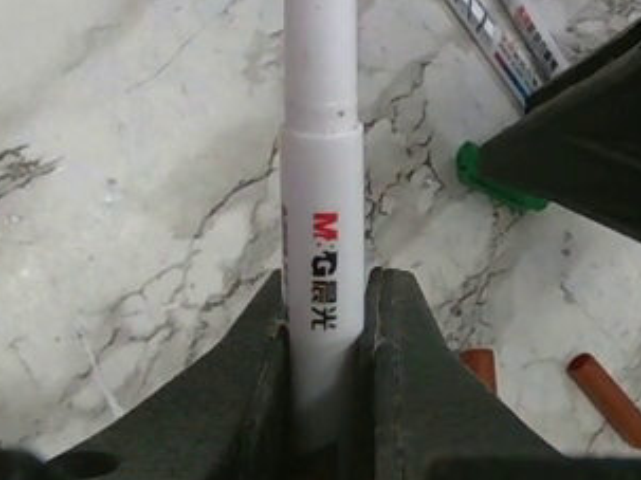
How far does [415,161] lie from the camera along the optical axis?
333 mm

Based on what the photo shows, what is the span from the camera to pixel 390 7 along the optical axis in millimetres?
345

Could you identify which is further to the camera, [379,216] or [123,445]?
[379,216]

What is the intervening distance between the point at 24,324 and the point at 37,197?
3.5cm

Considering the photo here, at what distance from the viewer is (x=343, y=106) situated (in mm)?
100

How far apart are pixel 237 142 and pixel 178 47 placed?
0.117 feet

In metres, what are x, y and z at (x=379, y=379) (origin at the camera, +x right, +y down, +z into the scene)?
(0.006, 0.014, 0.097)

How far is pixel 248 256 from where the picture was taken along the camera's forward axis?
0.946ft

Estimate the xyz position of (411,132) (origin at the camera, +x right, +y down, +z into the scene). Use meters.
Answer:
(0.034, -0.040, 0.335)

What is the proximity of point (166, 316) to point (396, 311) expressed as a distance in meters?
0.16

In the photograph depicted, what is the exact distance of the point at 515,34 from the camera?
0.38m

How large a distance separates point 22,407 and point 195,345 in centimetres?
5.1

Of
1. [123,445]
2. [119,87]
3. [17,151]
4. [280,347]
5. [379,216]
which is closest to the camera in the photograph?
[123,445]

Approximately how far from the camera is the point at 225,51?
11.87 inches

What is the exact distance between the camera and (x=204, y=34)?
299mm

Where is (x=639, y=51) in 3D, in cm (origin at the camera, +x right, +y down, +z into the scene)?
(9.0, -5.3, 25.0)

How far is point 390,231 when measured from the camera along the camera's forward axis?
32.0 cm

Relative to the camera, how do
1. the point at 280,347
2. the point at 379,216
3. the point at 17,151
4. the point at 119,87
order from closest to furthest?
the point at 280,347 → the point at 17,151 → the point at 119,87 → the point at 379,216

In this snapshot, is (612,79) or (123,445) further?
(612,79)

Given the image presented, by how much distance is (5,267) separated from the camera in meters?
0.25

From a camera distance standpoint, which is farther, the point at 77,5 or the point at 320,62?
the point at 77,5

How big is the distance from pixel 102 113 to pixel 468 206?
14.0 cm

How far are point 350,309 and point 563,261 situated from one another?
0.894 ft
